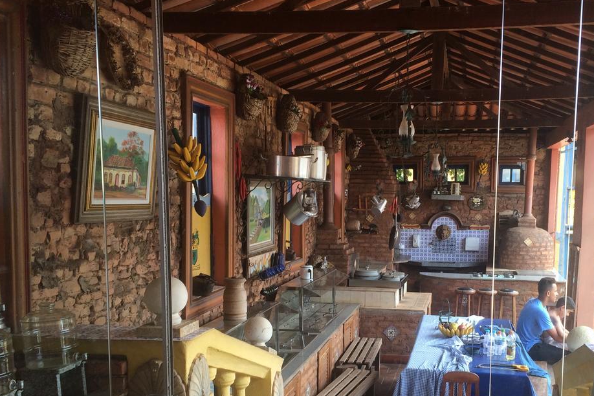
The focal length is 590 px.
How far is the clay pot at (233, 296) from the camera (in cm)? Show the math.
Opposite edges: (236, 276), (236, 323)
True size: about 40.7 cm
Size in pixels = 323 - 276 = 47 px
Distance = focal length * true size / size in pixels = 590 * 40.7 / 47 = 510.9 cm
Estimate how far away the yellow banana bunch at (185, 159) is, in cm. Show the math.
Opposite edges: (175, 141), (189, 182)
True size: about 31.1 cm
Size in pixels = sqrt((189 - 175)^2 + (182 - 141)^2) = 43 px
Distance = focal length * true size / size in pixels = 590 * 31.1 / 43 = 426.7 cm
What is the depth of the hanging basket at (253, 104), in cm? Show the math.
Opposite edges: (236, 102), (265, 102)
True size: about 27.4 cm
Size in pixels = 265 - 236 = 29 px
Distance = focal length * true size / size in pixels = 590 * 27.4 / 29 = 557.4 cm
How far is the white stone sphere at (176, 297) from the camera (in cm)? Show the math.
Opposite edges: (173, 276), (174, 325)
True size: about 19.6 cm
Size in pixels = sqrt((174 - 173)^2 + (325 - 276)^2) = 49 px
Distance = focal length * true size / size in pixels = 590 * 19.6 / 49 = 236.0 cm
